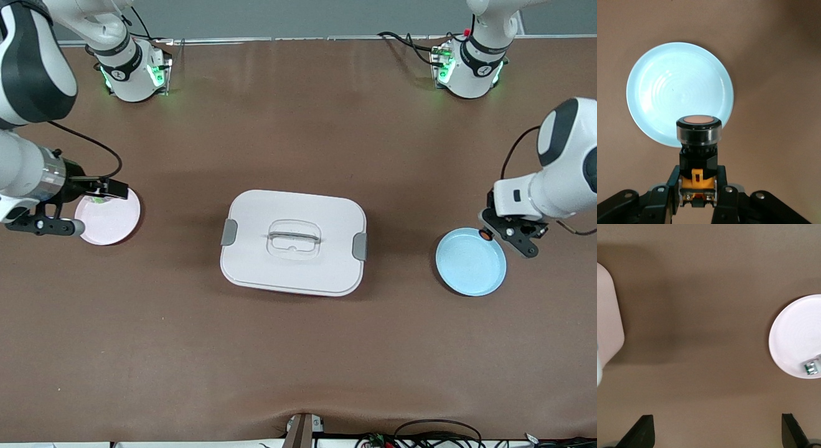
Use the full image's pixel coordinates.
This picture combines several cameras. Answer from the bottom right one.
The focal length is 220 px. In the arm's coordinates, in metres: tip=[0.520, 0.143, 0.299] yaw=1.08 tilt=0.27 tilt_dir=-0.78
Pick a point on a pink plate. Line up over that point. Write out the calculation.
Pink plate: at (815, 324)
Going straight down, the gripper lands at: (737, 313)
Offset right in the image ~ 0.160 m
Offset up in the image ~ -0.021 m
Image right, in the arm's axes = (cos(yaw), sin(yaw)) = (cos(1.08), sin(1.08)) = (0.471, 0.882)
Image up, in the arm's axes = (-sin(yaw), cos(yaw)) = (-0.882, 0.471)
Move = offset right * image right + offset up * image up = 0.160 * (0.471, 0.882) + (-0.021) * (-0.882, 0.471) = (0.094, 0.131) m
New position = tip + move = (0.520, 0.143) + (0.094, 0.131) = (0.614, 0.274) m
Distance to move = sqrt(0.094**2 + 0.131**2) = 0.161 m
Lined up already (within 0.02 m)? 0.161 >= 0.02, so no
